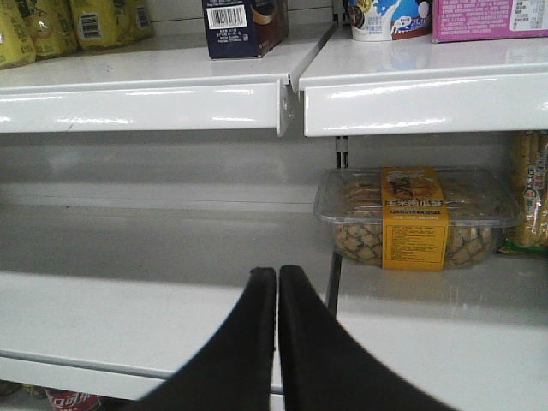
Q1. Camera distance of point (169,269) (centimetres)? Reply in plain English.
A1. I'd say 60.2 cm.

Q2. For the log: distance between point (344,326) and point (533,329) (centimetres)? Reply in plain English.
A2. Just about 19.4 cm.

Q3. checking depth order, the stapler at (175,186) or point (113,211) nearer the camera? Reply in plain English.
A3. I can't find the stapler in this picture.

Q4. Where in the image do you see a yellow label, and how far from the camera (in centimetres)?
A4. (415,217), 50.1 cm

